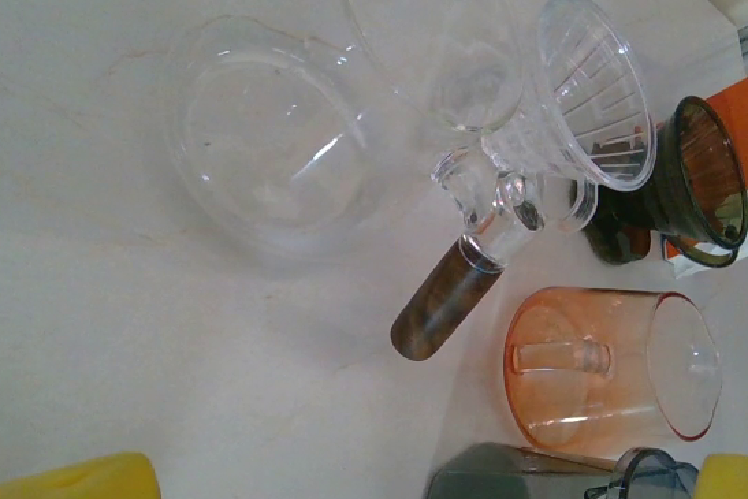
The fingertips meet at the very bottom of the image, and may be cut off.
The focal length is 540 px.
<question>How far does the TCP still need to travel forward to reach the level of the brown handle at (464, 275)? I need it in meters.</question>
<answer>0.102</answer>
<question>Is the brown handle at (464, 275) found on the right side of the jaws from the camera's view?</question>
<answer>yes</answer>
